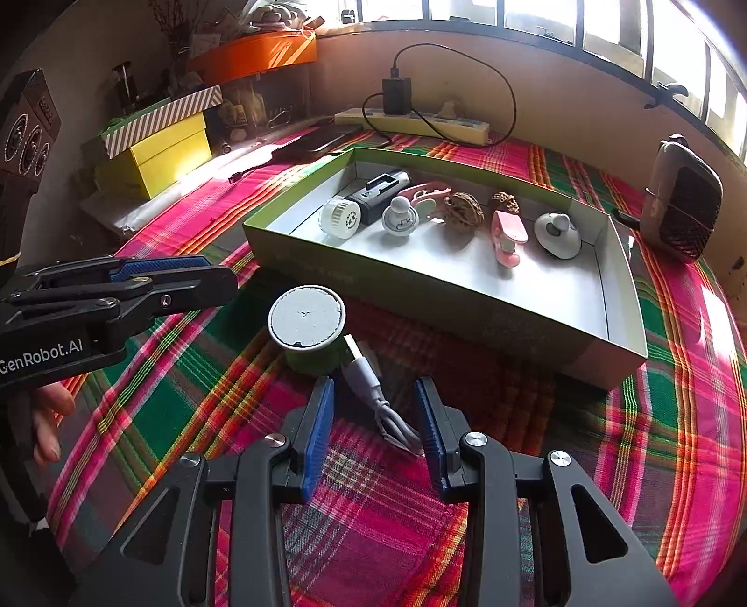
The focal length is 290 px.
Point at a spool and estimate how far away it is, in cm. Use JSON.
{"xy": [307, 317], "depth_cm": 11.9}
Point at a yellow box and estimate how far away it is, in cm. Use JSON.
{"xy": [162, 158], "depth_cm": 30.9}
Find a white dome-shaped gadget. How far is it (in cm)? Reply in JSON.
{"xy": [559, 236], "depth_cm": 17.6}
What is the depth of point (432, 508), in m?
0.096
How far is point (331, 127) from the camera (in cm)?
39.5
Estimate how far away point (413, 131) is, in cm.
38.0
